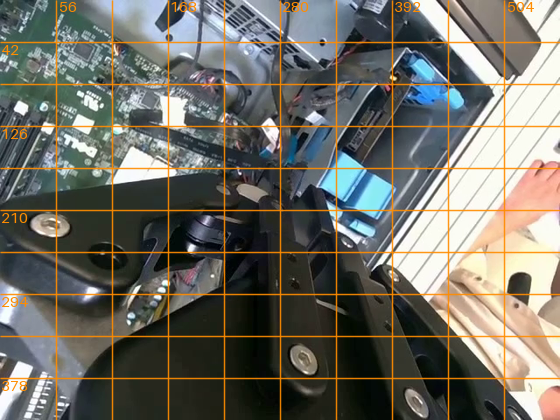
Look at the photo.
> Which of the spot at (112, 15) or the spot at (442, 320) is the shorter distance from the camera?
spot at (442, 320)
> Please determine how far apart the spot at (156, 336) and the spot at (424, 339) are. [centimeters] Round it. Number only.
7
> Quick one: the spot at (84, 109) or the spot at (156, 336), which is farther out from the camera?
spot at (84, 109)
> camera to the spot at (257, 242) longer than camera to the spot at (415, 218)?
no
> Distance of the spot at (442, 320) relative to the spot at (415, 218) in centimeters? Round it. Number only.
14
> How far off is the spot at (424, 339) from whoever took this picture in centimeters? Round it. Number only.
10
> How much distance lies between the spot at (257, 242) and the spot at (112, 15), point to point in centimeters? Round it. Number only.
27
